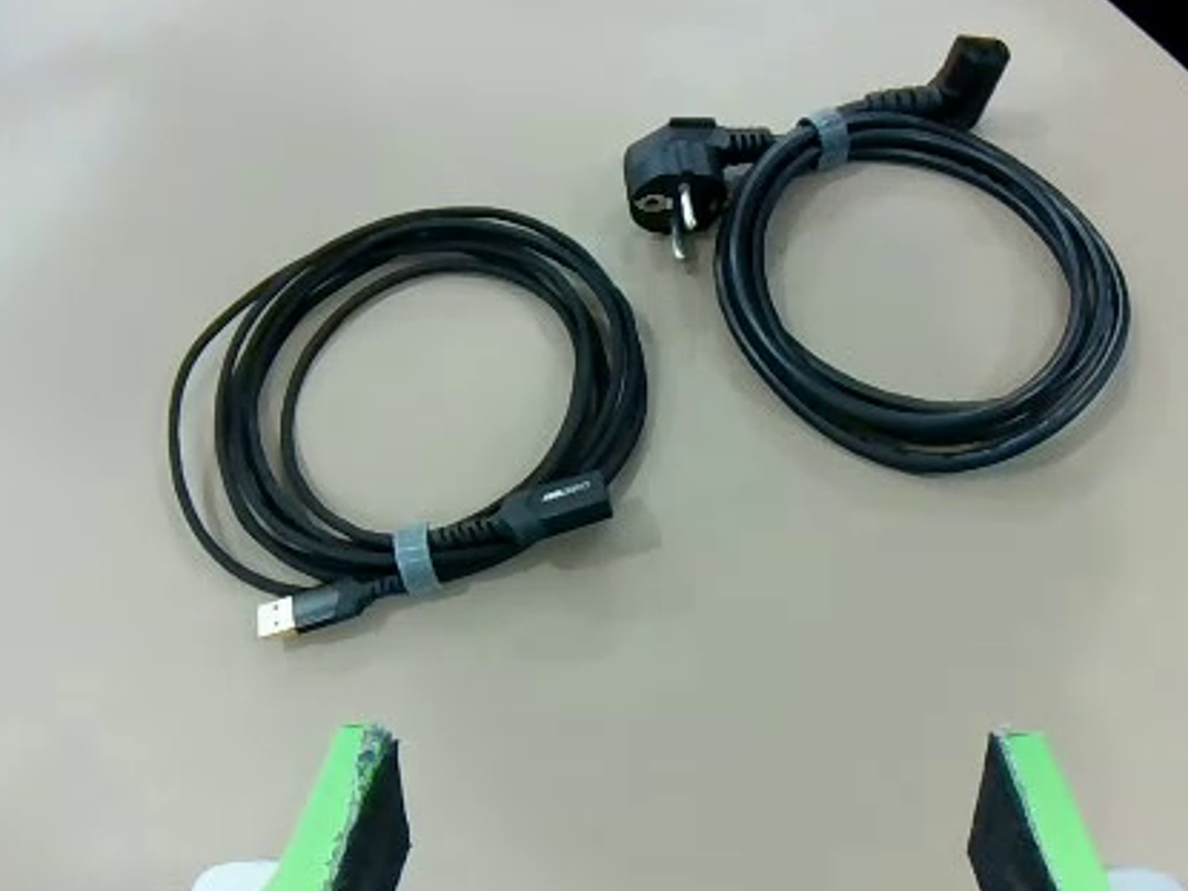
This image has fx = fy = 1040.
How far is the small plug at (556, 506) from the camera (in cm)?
30.7
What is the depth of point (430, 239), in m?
0.374
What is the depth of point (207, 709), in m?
0.308
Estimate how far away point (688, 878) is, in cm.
27.7
